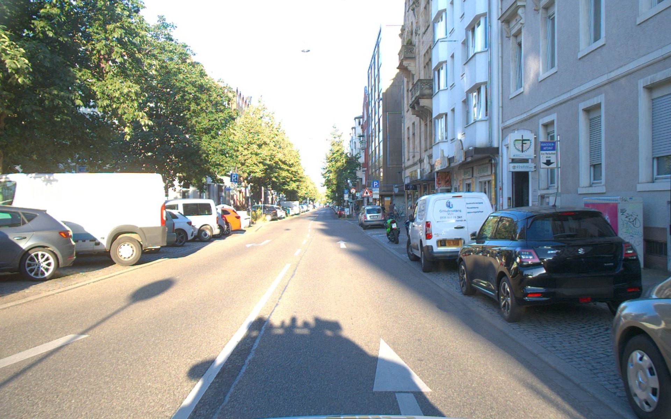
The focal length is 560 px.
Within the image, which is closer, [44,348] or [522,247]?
[44,348]

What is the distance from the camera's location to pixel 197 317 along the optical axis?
7977 millimetres

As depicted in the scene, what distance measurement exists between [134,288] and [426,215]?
670 centimetres

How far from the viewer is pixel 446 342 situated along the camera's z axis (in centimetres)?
663

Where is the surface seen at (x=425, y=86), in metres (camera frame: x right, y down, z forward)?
(5.49, -7.39, 36.58)

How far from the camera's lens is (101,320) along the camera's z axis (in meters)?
7.69

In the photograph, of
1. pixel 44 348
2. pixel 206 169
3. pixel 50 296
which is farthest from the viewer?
pixel 206 169

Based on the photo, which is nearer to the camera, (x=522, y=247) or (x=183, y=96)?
(x=522, y=247)

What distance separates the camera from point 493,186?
914 inches

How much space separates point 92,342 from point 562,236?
5883 millimetres

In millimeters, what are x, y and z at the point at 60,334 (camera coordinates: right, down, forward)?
(-3380, 1483, 6815)

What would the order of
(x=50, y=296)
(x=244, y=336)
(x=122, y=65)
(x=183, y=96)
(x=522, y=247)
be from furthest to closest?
(x=183, y=96) > (x=122, y=65) > (x=50, y=296) > (x=522, y=247) > (x=244, y=336)

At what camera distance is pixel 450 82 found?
101 feet

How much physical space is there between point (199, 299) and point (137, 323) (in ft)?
6.90

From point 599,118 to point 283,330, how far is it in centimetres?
1118

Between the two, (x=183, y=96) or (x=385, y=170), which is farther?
(x=385, y=170)

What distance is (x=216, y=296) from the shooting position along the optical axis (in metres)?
9.91

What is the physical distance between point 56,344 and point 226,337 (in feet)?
6.16

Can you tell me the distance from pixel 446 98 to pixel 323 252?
587 inches

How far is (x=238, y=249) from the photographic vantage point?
2117 cm

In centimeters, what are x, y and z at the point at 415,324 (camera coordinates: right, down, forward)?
(101, 154, 767)

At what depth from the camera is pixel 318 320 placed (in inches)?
311

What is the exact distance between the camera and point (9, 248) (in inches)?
424
